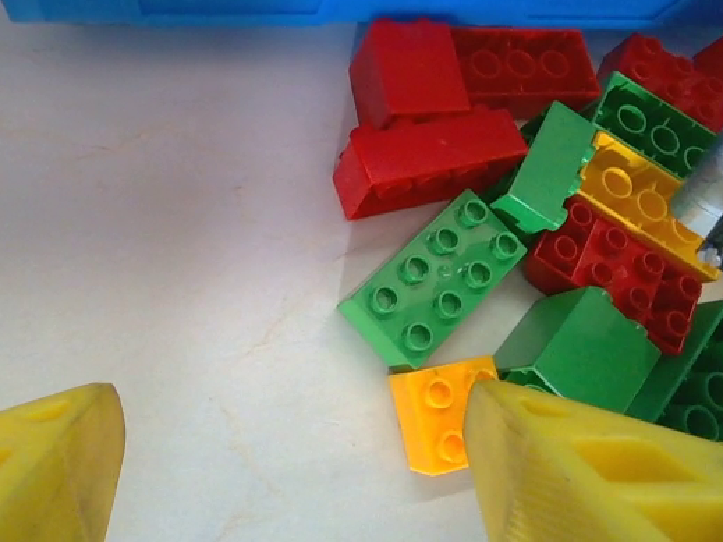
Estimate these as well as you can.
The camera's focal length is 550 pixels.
[request] Ignoring left and right, is the green lego @ 410,305 up or down from the green brick @ 628,110 in the picture?
1) up
2) down
[reply] 2)
[request] Horizontally, is the gripper to the left or right of the green brick @ 628,110 in the frame?
1) left
2) right
[reply] 1)
[request] In terms of the image's left and right, which way does the green lego @ 410,305 go to reach the green brick @ 628,110?
1) left
2) right
[reply] 2)
[request] Would advancing the gripper 8 cm along its pointing direction leave the fingertips short of the point level with the green brick @ 628,110?
1) No
2) Yes
[reply] 2)
